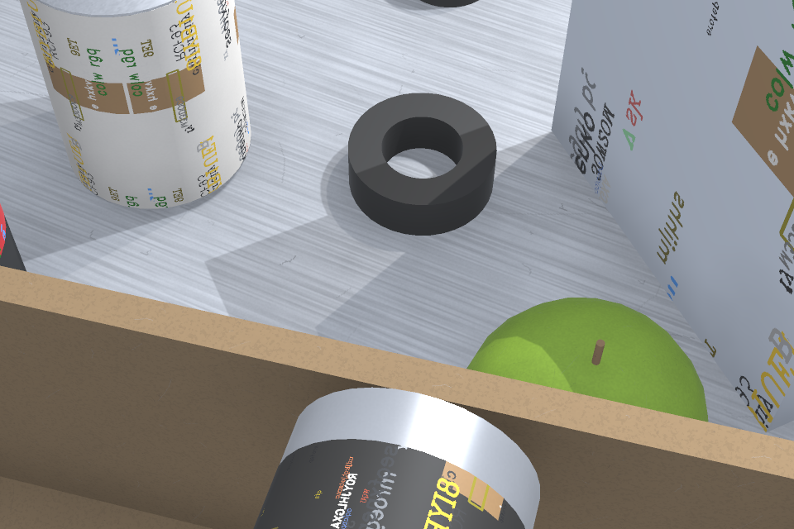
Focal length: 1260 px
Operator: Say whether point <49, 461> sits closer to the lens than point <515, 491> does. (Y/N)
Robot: N
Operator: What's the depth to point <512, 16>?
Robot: 563 mm
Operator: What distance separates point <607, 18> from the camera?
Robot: 444 mm
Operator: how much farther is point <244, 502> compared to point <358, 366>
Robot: 76 mm
